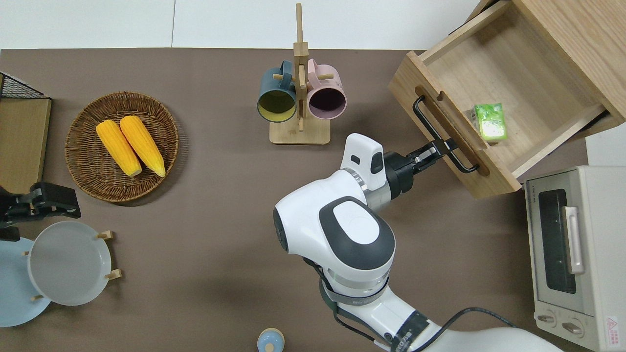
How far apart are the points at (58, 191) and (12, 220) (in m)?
0.059
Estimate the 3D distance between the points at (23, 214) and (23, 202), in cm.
2.5
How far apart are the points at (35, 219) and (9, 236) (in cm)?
8.7
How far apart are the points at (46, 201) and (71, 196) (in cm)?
4.4
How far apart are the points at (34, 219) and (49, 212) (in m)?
0.018
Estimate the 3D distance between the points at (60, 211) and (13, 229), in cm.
10.7
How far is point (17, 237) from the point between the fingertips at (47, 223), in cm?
4.3
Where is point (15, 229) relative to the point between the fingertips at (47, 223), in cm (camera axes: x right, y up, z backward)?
-4.2, -0.8, 0.7
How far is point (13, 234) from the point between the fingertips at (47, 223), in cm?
4.4
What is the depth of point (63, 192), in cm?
47.0
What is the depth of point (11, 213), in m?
0.428
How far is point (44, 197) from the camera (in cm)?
42.8
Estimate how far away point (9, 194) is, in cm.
41.3
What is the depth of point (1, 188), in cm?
40.6
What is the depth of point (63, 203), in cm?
45.5
